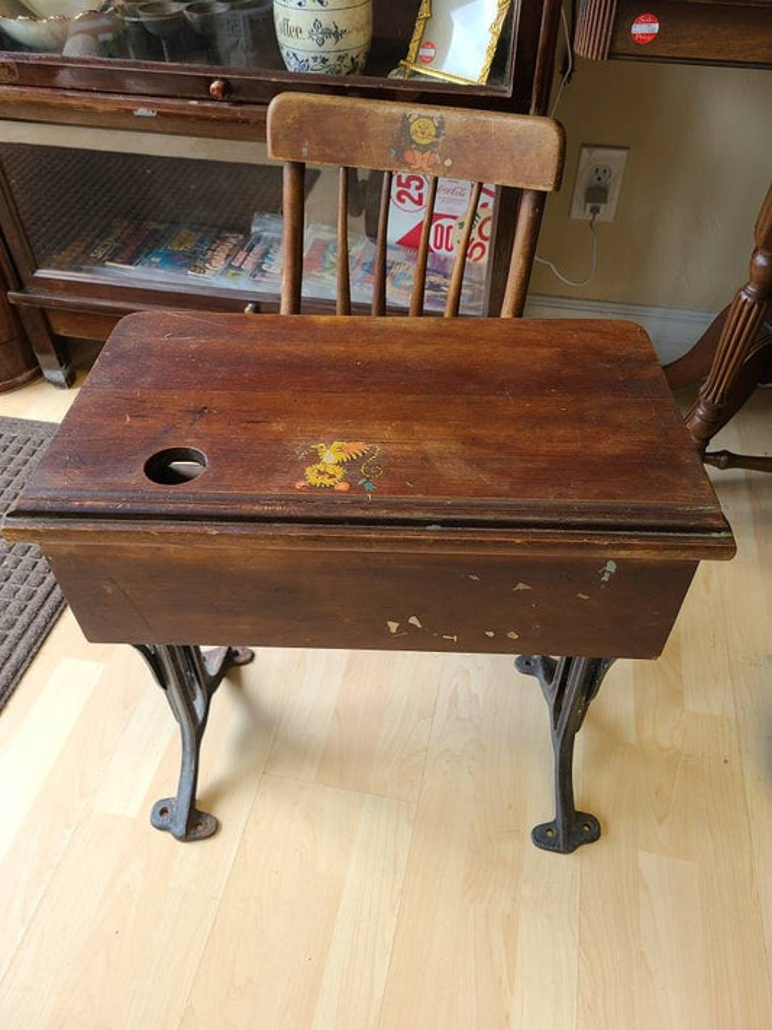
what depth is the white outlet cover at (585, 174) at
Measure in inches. 64.2 in
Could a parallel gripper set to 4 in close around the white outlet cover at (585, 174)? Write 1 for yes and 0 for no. 1
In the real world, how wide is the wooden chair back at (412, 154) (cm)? 27.2 cm
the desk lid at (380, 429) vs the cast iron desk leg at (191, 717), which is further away the cast iron desk leg
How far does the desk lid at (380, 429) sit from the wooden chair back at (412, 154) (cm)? 33.0 cm
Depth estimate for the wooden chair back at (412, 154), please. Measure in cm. 115.2 cm
